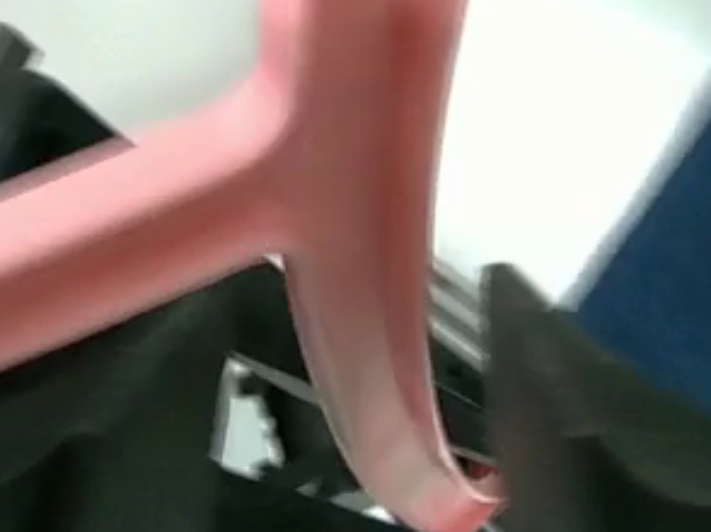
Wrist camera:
Operator: Need depth of the spot at pixel (559, 509) from the camera. (Unit: centimetres) Tell me briefly.
Robot: That's 8.8 centimeters.
Operator: How far is the spot at pixel (637, 530) away from the spot at pixel (649, 107)? (Unit: centimetres) Tell me briefly.
Robot: Straight line: 46.1 centimeters.
Operator: Pick the farther one: the spot at pixel (337, 35) or the spot at pixel (545, 197). Tell me briefly.
Robot: Looks like the spot at pixel (545, 197).
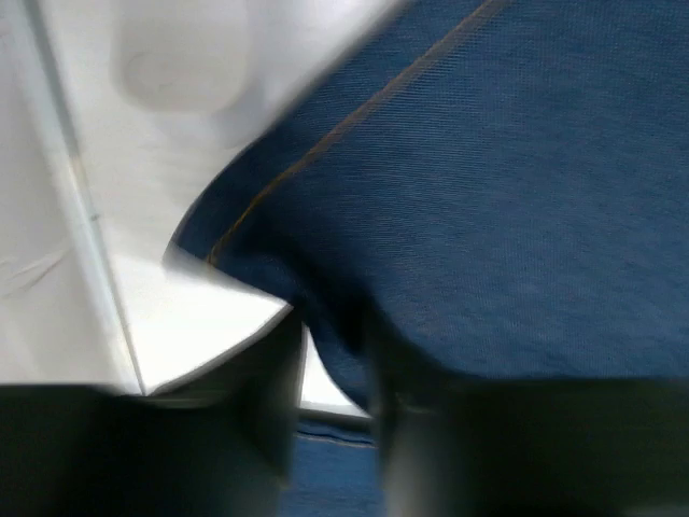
Operator: Need depth of the spot at pixel (158, 176) from the camera. (Unit: centimetres) Tell me briefly.
Robot: That's 12.6 centimeters.
Operator: How far is the spot at pixel (169, 165) away from the spot at pixel (658, 464)? (Unit: centimetres) Tell me briefly.
Robot: Straight line: 12.7 centimeters.
Operator: Pick the farther one: the spot at pixel (169, 165) or the spot at pixel (658, 464). Tell me briefly.
Robot: Looks like the spot at pixel (169, 165).
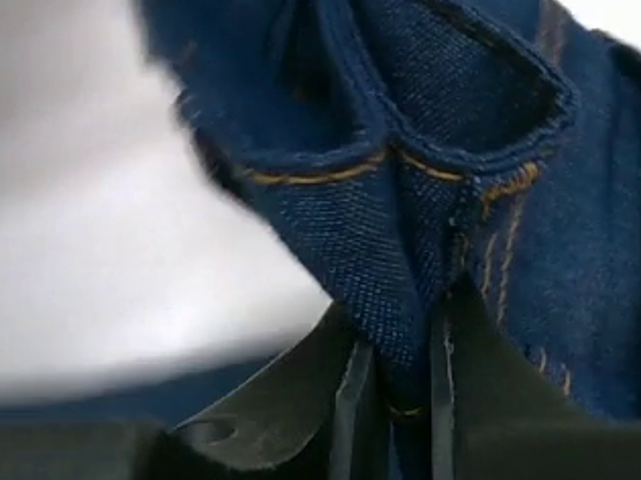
Operator: Need depth of the spot at pixel (137, 192) from the camera. (Unit: centimetres) Tell me briefly.
Robot: That's 49.5 centimeters.
Operator: How far is the spot at pixel (422, 263) away from the spot at pixel (137, 192)? (Unit: centimetres) Tell me briefly.
Robot: Straight line: 39.5 centimeters.
Operator: Pick the farther one: the spot at pixel (534, 369) or the spot at pixel (17, 391). Tell me briefly.
Robot: Looks like the spot at pixel (17, 391).
